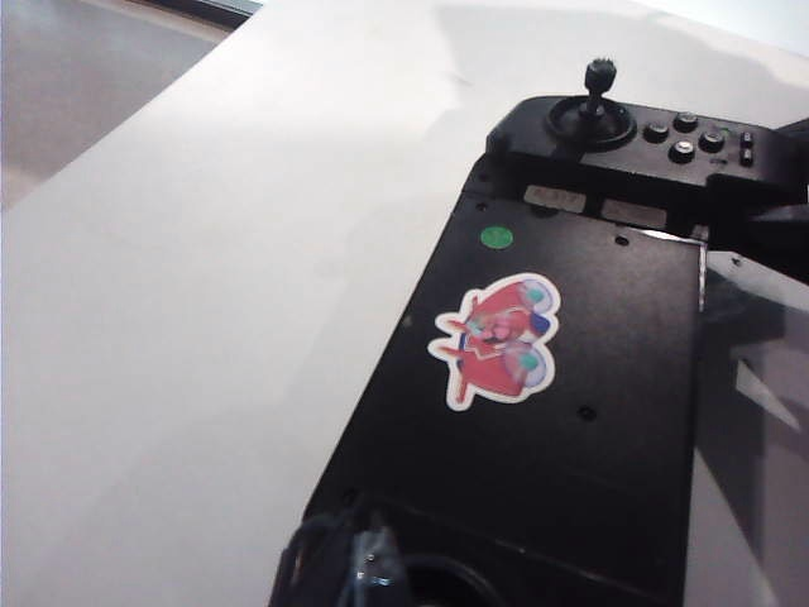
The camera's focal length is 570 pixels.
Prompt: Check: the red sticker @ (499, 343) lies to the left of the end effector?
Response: no

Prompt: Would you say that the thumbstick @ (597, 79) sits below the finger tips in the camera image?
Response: No.

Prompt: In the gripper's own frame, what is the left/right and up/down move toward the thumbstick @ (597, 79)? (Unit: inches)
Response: You'd move 2.6 inches to the right and 2.1 inches up.

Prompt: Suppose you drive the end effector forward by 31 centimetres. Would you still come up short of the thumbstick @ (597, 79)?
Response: no

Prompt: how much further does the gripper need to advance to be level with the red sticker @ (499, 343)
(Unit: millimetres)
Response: Estimated 68 millimetres.

